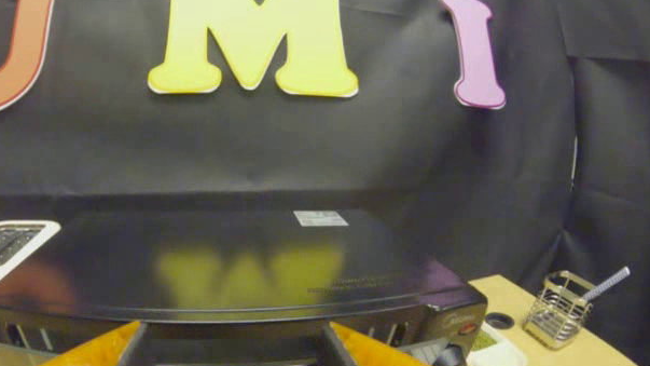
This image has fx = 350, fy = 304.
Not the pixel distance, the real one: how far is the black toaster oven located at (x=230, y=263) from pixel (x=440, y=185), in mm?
Around 548 millimetres.
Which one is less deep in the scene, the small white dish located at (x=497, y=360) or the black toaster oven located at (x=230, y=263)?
The black toaster oven.
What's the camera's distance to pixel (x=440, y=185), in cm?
Around 68.3 centimetres.
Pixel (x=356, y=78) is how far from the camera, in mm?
Around 591 millimetres.
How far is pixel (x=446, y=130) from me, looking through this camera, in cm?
Around 66.6 centimetres.
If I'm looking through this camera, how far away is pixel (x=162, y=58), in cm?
Around 47.0 centimetres.
